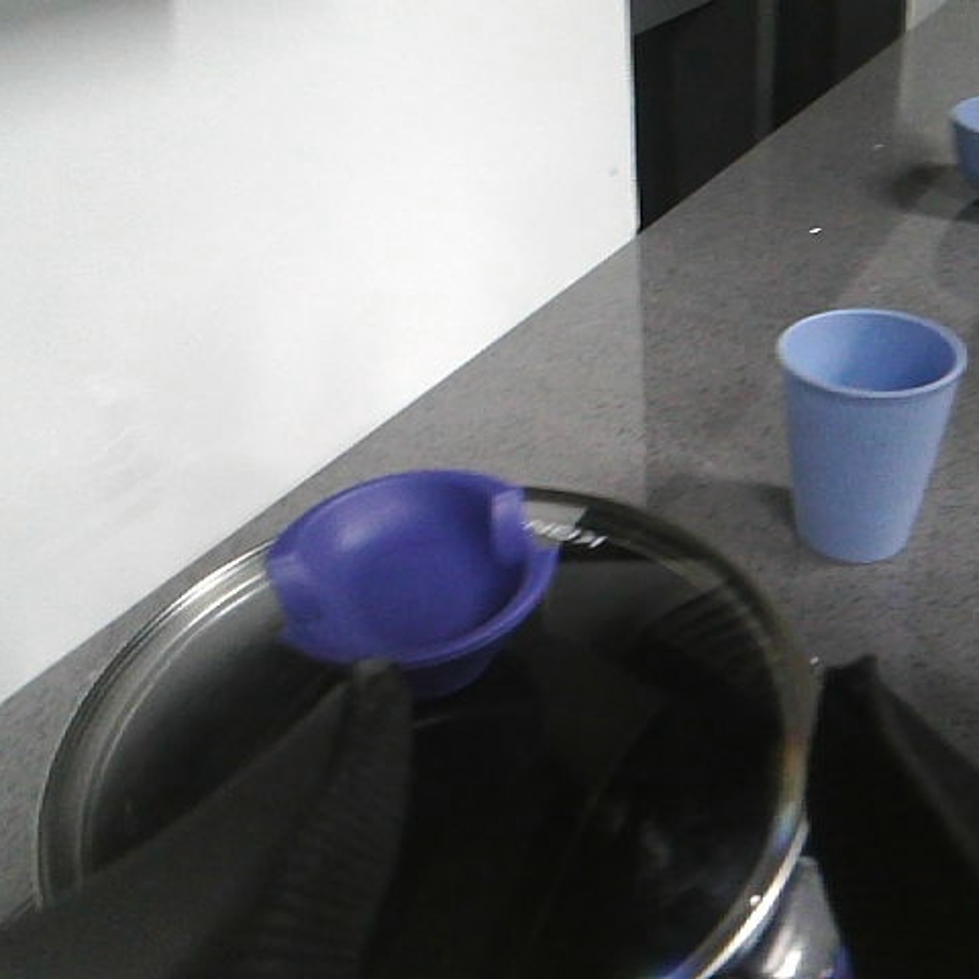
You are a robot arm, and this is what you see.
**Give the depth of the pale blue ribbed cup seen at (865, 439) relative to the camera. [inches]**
17.5 inches

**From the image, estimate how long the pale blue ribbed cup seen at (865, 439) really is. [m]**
0.120 meters

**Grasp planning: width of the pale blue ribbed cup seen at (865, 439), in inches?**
2.8 inches

